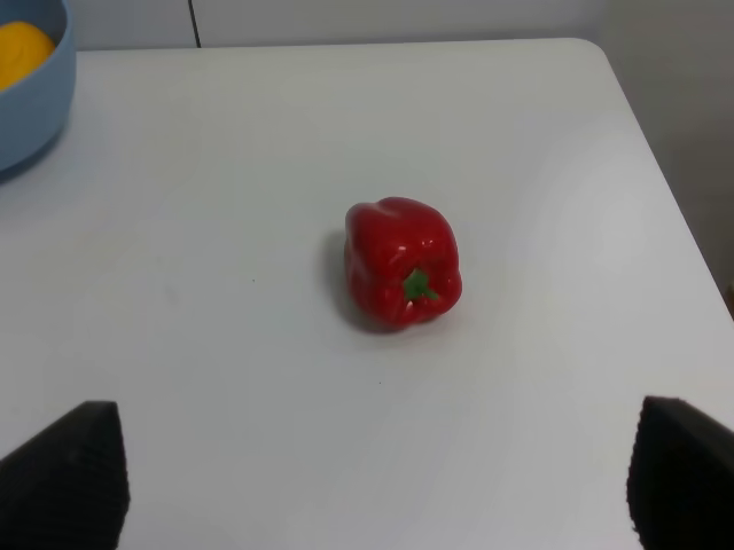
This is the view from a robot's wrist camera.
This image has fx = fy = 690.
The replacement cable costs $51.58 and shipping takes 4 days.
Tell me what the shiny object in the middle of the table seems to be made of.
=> Smooth, glossy plastic
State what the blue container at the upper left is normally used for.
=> Holding food or other items
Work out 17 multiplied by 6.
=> 102
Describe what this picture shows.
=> A glossy red bell pepper with a green stem sits on a white table, with part of a blue container holding something yellow-orange at the upper left and dark gripper fingers at the bottom corners.
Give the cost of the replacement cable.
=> $51.58
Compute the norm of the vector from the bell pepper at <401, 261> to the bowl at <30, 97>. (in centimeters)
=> 28.2
